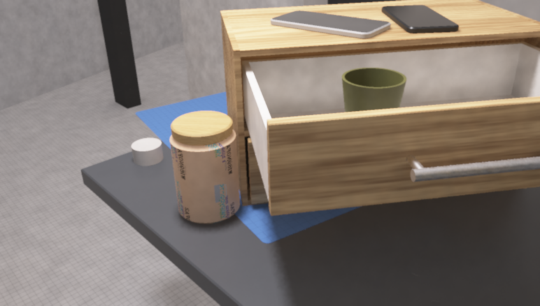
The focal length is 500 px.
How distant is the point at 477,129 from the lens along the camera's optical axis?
456 mm

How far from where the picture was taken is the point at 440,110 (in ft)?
1.445

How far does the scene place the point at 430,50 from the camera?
26.25 inches

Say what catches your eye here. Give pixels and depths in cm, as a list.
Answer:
- phone [419,19]: 67.1 cm
- cap [147,152]: 78.3 cm
- jar [205,166]: 60.4 cm

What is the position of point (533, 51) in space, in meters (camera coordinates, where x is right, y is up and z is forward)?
(0.349, 0.135, 0.662)

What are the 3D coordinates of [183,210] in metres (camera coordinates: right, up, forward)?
(-0.113, -0.074, 0.648)

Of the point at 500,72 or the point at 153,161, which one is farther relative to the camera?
the point at 153,161

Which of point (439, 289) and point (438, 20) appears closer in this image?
point (439, 289)

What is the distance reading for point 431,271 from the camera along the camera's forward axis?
1.834 ft

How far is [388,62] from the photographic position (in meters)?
0.666

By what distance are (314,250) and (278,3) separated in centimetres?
130.1

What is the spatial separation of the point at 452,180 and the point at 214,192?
0.935 feet

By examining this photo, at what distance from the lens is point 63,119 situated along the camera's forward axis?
108.40 inches

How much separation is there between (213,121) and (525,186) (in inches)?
14.01

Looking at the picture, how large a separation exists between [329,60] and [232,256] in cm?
27.9

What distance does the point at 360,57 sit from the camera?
0.656 metres

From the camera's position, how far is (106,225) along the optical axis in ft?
6.068

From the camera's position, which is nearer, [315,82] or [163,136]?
[315,82]
